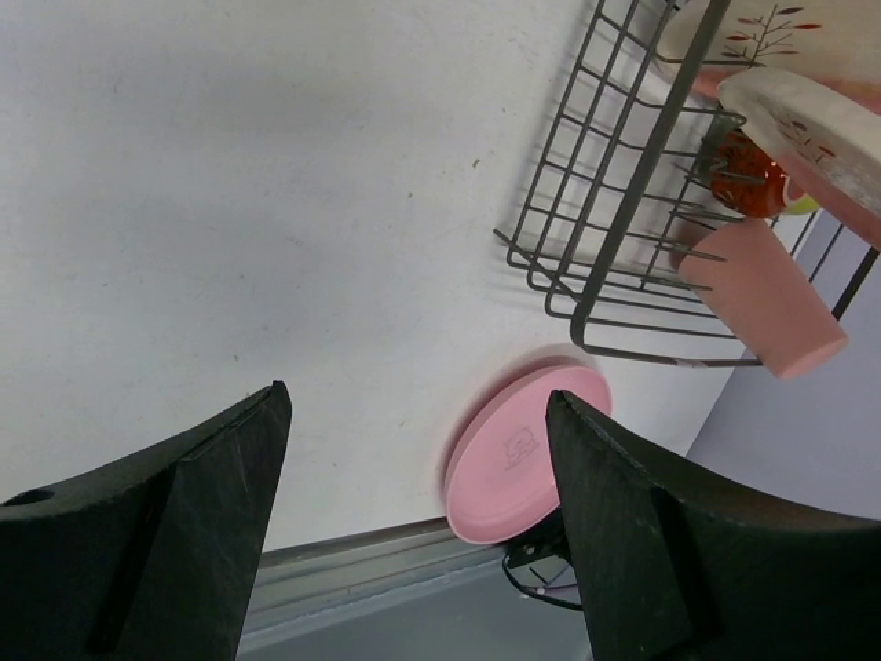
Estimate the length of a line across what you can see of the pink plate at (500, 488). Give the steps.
Real span ≈ 19.0 cm
Edges: (470, 541), (567, 366)
Span in the image = √((567 - 470)² + (541 - 366)²) = 200 px
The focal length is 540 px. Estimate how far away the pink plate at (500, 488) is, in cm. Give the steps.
Depth = focal length · real span / span in the image = 540 · 19.0 / 200 = 51.3 cm
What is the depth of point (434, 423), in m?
0.441
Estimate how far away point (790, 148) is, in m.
0.298
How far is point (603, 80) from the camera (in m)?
0.368
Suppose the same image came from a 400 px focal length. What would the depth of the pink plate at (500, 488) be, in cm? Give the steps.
Depth = focal length · real span / span in the image = 400 · 19.0 / 200 = 38.0 cm
